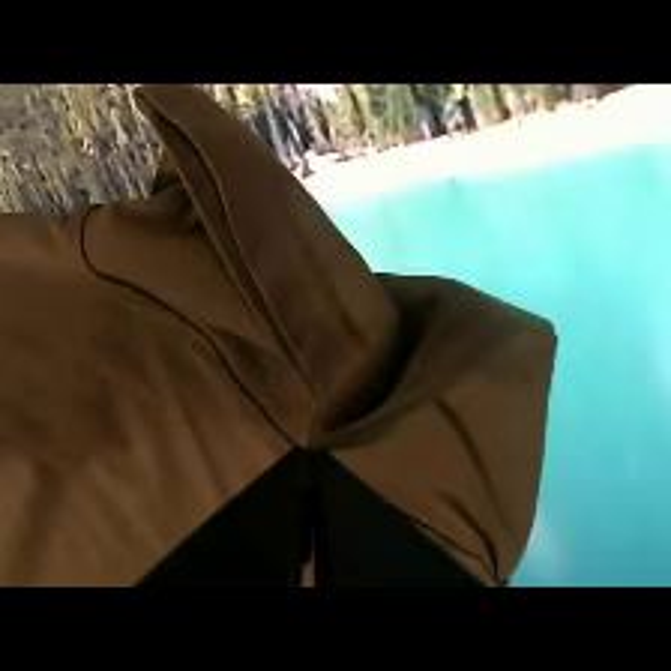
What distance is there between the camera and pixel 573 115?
0.776ft

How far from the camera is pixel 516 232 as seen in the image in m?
0.253

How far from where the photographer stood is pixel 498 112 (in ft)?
0.820

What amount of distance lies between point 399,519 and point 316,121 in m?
0.196

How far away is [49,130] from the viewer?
0.302 m

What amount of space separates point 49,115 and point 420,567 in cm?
27.1

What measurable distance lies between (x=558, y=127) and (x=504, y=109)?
2.1 centimetres

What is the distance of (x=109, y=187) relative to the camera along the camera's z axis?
306 mm

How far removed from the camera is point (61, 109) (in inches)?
11.66

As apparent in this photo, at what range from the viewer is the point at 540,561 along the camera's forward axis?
0.282 metres

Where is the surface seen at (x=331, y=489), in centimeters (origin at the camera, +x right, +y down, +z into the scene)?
(0.8, 2.3, 13.7)

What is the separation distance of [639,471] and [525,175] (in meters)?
0.117

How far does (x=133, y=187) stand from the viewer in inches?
11.93

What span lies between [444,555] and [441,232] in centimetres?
18.2

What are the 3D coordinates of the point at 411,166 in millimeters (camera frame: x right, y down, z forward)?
(47, -80, 266)

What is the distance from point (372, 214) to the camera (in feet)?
0.907

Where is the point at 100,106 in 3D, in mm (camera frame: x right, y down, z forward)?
(-81, -113, 291)
